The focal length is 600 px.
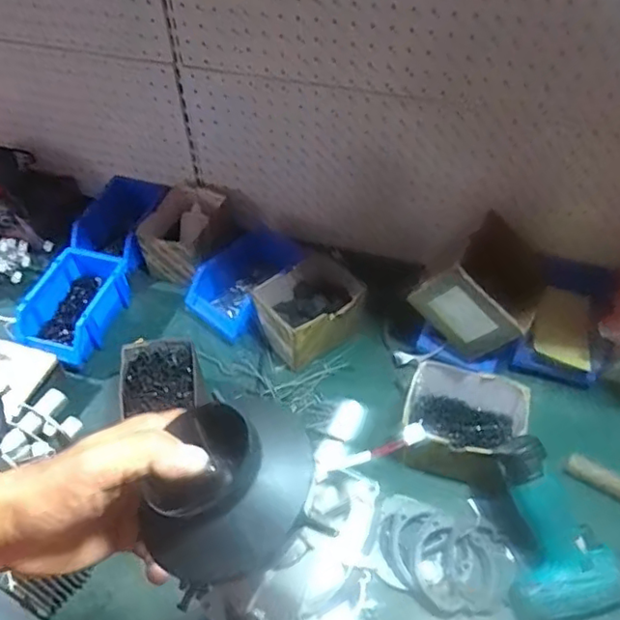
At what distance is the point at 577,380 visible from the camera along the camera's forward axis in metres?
0.86

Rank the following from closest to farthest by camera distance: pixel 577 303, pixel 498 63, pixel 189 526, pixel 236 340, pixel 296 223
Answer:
pixel 189 526 → pixel 498 63 → pixel 577 303 → pixel 236 340 → pixel 296 223

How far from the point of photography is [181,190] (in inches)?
41.34

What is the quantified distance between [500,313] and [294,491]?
1.717 feet

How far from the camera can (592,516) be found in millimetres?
757

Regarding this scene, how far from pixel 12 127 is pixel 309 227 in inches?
25.13

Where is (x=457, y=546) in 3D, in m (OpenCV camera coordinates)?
(0.176, 0.282, 0.713)

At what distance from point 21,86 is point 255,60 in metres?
0.49

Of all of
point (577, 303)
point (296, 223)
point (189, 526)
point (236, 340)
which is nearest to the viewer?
point (189, 526)

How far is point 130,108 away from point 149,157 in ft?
0.30

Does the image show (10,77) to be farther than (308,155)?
Yes

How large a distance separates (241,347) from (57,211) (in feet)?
1.83

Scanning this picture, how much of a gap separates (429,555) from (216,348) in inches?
17.12

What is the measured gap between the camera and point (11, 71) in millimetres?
1052

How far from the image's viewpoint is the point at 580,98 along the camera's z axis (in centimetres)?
73.6

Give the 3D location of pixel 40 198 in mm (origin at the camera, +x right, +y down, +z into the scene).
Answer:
(-539, -223, 1191)

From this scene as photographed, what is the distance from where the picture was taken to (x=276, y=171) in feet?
3.25

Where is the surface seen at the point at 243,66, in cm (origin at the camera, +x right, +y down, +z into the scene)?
(-9.5, -35.2, 86.2)

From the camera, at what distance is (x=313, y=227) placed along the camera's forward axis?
1.03 m

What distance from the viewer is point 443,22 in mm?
737

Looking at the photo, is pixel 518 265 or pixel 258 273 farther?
pixel 258 273

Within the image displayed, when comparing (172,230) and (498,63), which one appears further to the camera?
(172,230)

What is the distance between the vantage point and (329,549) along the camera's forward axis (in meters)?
0.38
